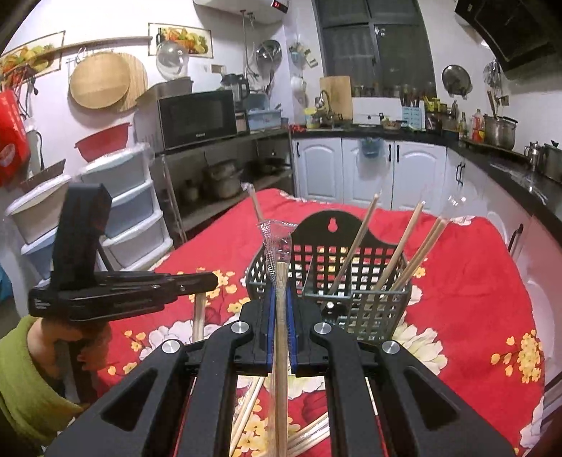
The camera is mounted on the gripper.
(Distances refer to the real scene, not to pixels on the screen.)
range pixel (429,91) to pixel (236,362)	234 cm.
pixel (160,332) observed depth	29 cm.
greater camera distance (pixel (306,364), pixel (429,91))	Pixel (429,91).
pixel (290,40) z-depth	161 cm.
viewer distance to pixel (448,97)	130 cm.
